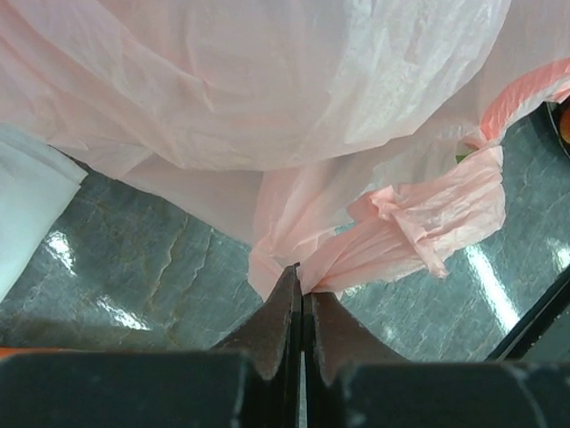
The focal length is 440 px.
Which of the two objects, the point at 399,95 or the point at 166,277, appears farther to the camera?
the point at 166,277

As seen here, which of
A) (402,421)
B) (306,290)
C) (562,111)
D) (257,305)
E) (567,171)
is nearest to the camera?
(402,421)

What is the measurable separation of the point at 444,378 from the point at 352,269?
3.65 inches

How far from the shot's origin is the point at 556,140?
419 mm

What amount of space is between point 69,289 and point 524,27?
0.925 ft

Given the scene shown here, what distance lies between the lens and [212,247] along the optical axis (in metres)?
0.304

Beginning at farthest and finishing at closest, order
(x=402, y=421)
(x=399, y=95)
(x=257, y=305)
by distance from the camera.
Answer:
(x=257, y=305), (x=399, y=95), (x=402, y=421)

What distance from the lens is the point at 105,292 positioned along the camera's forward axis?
282mm

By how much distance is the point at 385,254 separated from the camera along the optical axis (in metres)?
0.124

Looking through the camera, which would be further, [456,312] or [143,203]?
[456,312]

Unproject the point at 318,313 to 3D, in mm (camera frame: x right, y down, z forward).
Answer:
(8, 23, 101)

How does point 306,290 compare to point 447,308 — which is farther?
point 447,308

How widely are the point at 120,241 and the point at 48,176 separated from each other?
2.21 inches

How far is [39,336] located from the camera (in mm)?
271

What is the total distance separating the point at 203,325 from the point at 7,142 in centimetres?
16.3

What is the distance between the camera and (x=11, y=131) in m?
0.247

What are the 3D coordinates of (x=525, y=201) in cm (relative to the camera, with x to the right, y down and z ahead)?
(23.4, -1.3, 41.3)

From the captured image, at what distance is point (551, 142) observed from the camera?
1.369 ft

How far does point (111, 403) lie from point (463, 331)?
42.3 cm

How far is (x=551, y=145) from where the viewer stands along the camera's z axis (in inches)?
16.45

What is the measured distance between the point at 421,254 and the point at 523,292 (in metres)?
0.371

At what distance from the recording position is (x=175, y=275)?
11.71 inches

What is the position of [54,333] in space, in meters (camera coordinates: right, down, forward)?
(-0.141, 0.073, 0.274)
